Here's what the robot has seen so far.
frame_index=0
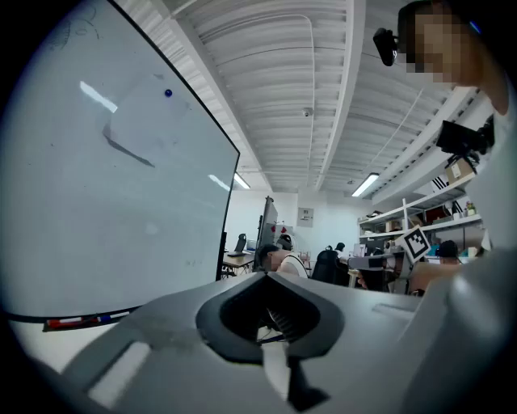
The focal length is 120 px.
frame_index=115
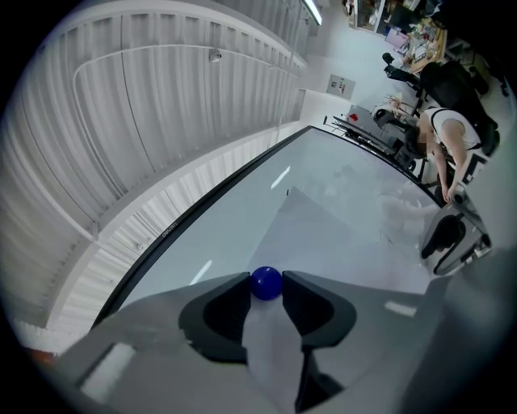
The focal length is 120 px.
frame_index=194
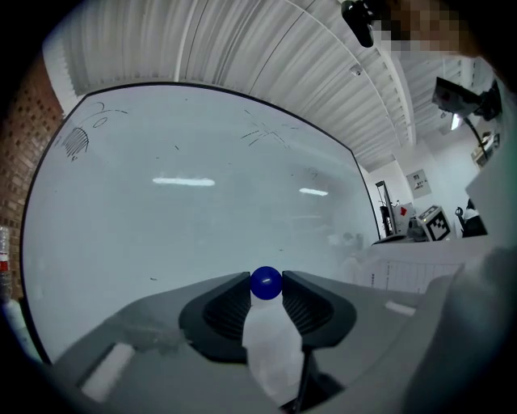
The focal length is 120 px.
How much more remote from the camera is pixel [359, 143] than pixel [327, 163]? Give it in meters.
It's 1.45 m deeper.
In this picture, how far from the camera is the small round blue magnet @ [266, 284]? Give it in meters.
The small round blue magnet @ [266, 284] sits about 0.10 m away.
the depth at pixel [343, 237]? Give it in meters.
That's 0.30 m.
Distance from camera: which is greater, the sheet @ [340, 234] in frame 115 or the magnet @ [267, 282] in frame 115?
It's the sheet.
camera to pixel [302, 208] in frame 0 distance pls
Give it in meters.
Somewhere near 3.47 m.
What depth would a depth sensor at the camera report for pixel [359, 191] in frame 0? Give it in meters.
Roughly 2.47 m.
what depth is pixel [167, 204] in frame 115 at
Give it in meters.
1.22 m, roughly.
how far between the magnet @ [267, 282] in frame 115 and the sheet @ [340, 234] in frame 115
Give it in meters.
They're about 0.11 m apart.
